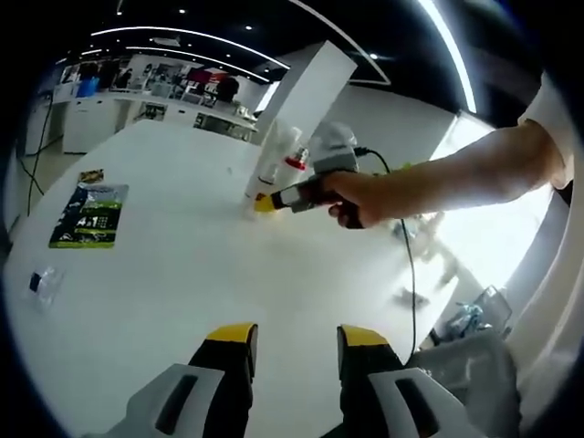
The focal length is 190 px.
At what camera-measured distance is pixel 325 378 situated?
17.3 centimetres

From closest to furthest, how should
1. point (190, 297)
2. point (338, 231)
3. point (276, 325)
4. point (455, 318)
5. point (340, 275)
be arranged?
point (190, 297) → point (276, 325) → point (340, 275) → point (338, 231) → point (455, 318)

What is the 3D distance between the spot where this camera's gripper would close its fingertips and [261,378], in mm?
90

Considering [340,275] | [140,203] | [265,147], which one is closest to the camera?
[140,203]

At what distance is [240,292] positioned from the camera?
21.9 cm

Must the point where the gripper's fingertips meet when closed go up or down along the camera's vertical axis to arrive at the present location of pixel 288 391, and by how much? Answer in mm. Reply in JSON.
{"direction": "down", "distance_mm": 98}

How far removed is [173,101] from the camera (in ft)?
5.49

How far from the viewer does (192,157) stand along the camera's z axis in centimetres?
46.7

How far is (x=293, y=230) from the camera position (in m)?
0.41

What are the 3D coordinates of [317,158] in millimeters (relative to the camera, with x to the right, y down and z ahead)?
(26, -117, 262)

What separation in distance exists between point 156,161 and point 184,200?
197mm

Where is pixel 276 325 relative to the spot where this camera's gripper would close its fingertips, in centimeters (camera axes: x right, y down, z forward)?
(-2.4, 4.9, 8.3)

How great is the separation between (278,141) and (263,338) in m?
0.30

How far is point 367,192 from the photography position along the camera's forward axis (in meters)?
0.24

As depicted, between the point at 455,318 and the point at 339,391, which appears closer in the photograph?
the point at 339,391

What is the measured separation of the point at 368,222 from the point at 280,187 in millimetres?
184

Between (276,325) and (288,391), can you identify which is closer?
(288,391)

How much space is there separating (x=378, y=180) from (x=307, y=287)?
186 millimetres

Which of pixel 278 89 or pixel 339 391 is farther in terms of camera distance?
pixel 278 89

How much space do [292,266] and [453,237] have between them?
2.26 meters

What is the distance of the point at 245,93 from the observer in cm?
447.7

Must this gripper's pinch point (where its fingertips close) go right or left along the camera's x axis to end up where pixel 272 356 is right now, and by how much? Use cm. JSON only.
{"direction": "left", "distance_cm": 2.5}

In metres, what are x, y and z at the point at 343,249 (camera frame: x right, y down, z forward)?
(0.108, 0.026, 0.462)

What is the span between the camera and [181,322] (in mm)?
149

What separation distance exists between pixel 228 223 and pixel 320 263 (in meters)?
0.18

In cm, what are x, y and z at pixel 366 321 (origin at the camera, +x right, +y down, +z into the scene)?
(11.1, 13.6, 28.5)

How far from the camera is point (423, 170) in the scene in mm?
196
